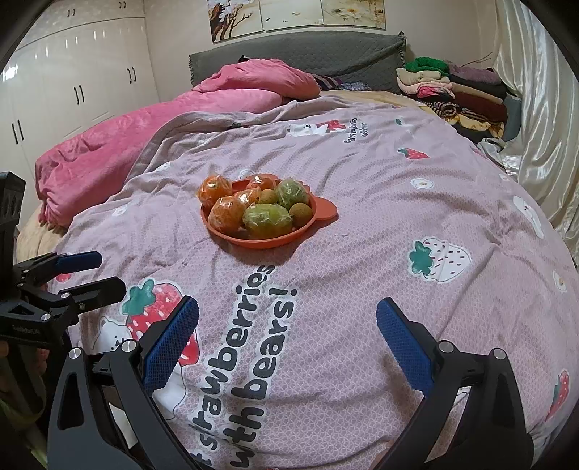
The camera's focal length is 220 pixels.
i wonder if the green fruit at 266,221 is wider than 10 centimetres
No.
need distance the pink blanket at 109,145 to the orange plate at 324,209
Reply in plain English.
The real-world distance between the pink blanket at 109,145 and the orange plate at 324,209 is approximately 54.1 centimetres.
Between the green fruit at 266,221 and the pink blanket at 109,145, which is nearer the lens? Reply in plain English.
Between the pink blanket at 109,145 and the green fruit at 266,221, the one more in the foreground is the green fruit.
